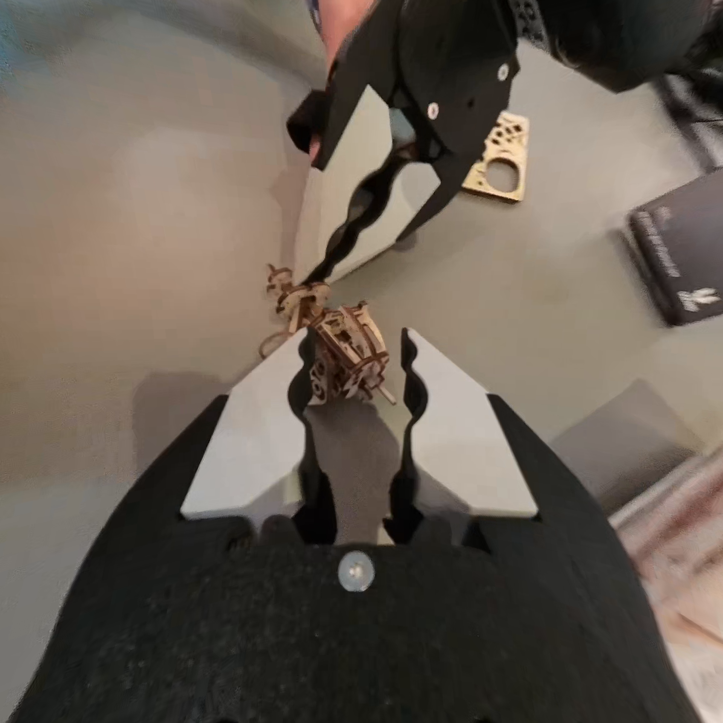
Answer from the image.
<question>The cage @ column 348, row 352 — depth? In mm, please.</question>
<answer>159 mm</answer>
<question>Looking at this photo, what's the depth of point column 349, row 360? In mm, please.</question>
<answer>157 mm</answer>
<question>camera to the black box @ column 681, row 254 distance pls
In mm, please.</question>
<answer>215 mm</answer>
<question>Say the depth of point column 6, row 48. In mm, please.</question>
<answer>229 mm</answer>
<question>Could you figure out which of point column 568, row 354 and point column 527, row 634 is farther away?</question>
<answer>Point column 568, row 354</answer>
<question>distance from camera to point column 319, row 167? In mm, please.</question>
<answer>147 mm</answer>
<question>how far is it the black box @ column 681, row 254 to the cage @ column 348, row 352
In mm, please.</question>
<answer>251 mm</answer>
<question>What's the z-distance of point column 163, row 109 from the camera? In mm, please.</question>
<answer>232 mm</answer>
